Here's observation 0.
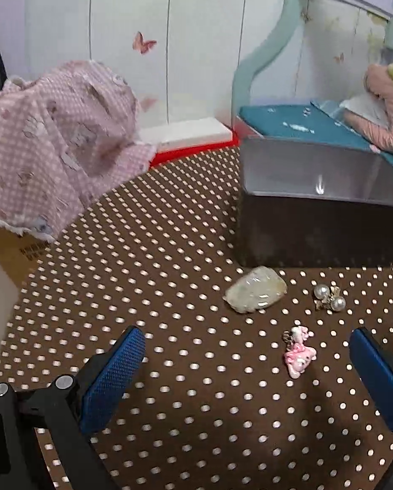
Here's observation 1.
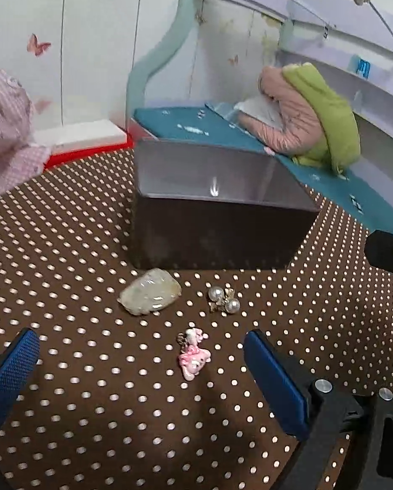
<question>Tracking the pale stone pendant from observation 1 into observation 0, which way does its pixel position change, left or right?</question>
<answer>right</answer>
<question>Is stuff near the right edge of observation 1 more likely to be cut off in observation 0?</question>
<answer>yes</answer>
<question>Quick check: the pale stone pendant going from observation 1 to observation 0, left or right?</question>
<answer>right</answer>
